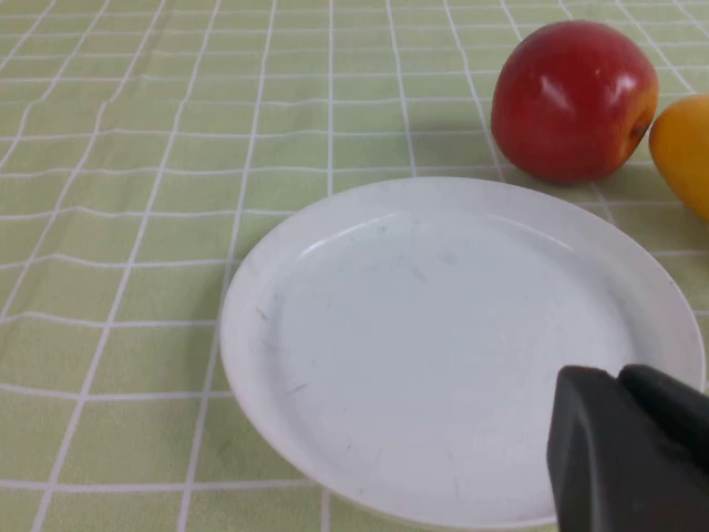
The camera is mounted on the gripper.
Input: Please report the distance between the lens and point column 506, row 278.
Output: approx. 307 millimeters
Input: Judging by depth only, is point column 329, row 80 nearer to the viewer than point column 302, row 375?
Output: no
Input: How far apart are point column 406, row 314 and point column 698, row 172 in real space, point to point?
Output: approx. 154 millimeters
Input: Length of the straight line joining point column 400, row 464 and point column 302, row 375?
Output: approx. 55 millimeters
